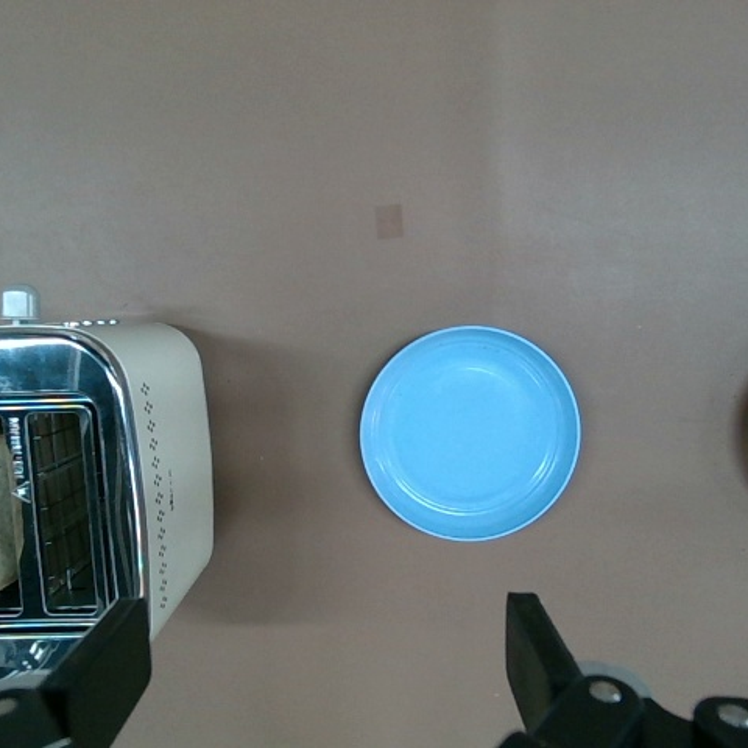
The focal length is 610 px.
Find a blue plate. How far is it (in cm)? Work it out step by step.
Location: (469, 419)
Edges: (360, 433), (580, 433)
Size in the image = 580 − 360 = 220 px
Physical size ≈ 19.9 cm
Depth = focal length × physical size / size in the image = 610 × 19.9 / 220 = 55.2 cm
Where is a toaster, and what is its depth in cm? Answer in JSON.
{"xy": [95, 401], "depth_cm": 38.8}
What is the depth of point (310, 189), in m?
0.546
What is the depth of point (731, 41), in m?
0.523
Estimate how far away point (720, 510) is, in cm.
57.2
